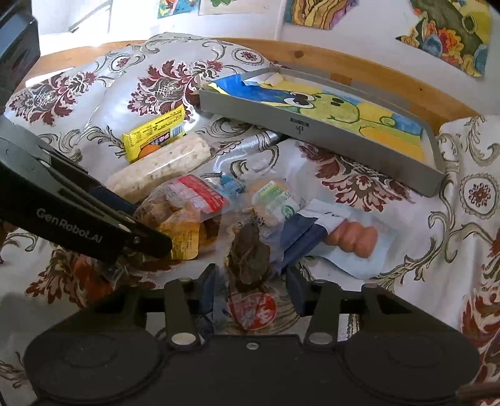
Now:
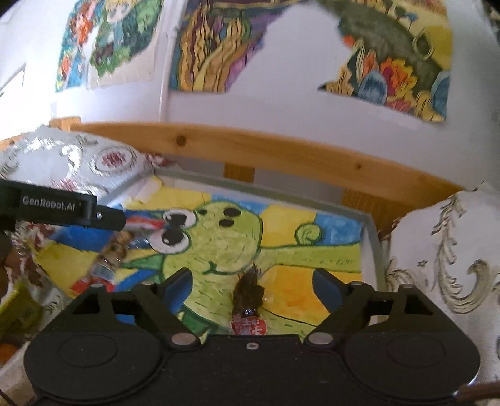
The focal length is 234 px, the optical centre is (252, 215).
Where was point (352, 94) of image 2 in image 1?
[418, 46]
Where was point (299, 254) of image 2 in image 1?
[383, 127]
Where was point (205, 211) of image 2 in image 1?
[320, 96]
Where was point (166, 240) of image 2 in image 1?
[297, 102]
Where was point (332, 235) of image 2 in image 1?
[402, 127]
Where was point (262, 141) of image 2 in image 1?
[359, 62]
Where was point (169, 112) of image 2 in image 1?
[282, 37]
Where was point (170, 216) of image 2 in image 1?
[295, 94]
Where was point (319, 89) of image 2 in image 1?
[396, 39]
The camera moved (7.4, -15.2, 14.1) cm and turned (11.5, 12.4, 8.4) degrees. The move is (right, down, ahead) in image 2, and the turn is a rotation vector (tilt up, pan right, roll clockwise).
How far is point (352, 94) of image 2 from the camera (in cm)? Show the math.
Same point in image 1: (418, 46)
Lens distortion: too large to triangulate
Depth by eye ≈ 32.4 cm
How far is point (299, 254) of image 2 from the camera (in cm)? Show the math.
Same point in image 1: (383, 127)
Lens distortion: too large to triangulate
Depth by eye ≈ 26.9 cm
